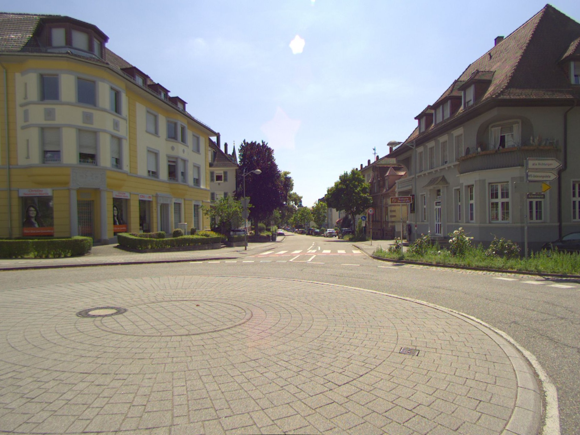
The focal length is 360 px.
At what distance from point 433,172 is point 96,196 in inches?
938

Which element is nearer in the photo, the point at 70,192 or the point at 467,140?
the point at 70,192

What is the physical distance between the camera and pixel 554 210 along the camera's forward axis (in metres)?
20.0

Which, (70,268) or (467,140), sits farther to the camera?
(467,140)

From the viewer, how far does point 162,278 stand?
9.55 m

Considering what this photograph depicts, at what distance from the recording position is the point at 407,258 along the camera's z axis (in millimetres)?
15230

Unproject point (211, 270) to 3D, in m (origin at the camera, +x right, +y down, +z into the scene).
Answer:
(-2.61, 1.69, 11.73)

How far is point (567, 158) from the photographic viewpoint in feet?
66.9

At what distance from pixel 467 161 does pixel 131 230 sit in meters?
21.1

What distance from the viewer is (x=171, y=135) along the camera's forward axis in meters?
34.9

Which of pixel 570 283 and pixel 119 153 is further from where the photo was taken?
pixel 119 153

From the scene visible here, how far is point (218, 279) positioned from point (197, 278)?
1.92 ft

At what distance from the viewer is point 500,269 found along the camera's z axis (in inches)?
494

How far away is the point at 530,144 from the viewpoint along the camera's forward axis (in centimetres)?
1930

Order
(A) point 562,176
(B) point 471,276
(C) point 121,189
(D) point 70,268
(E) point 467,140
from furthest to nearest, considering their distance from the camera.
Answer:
(C) point 121,189, (E) point 467,140, (A) point 562,176, (D) point 70,268, (B) point 471,276

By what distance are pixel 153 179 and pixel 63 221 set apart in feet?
27.6

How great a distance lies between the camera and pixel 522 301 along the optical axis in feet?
24.3

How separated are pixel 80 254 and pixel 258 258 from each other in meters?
8.27

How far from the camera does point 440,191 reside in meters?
26.0

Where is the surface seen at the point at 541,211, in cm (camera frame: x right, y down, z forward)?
(1379, -30, 1985)

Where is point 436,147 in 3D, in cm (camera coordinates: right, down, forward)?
(1098, -502, 2691)

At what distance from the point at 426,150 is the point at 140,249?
22.3 metres

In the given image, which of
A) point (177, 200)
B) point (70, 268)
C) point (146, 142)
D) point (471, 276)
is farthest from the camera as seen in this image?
point (177, 200)
